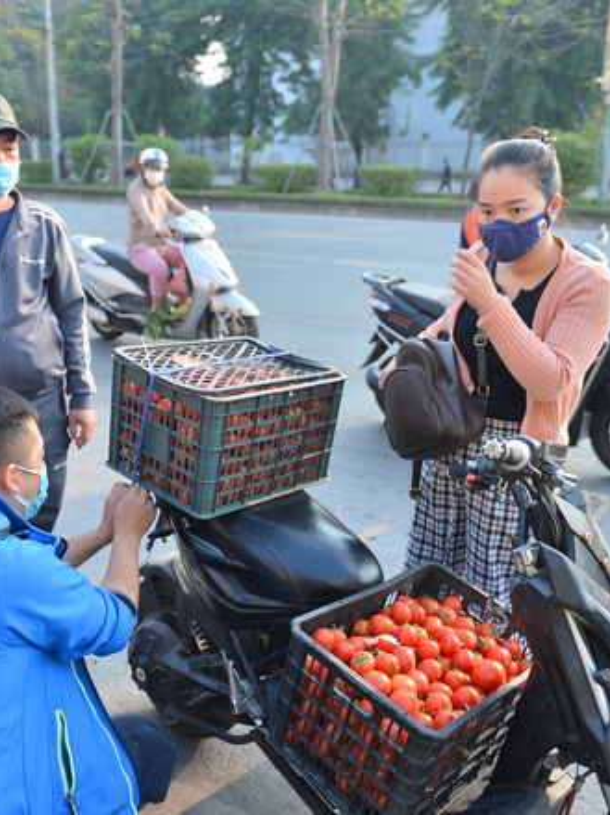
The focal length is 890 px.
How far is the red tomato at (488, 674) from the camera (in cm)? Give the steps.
Opposite edges: (469, 676), (506, 676)
Actual size: about 8.2 cm
Apparent size = 506 - 469 = 37 px
Depth = focal length * actual size / apparent size = 890 * 8.2 / 37 = 197.2 cm
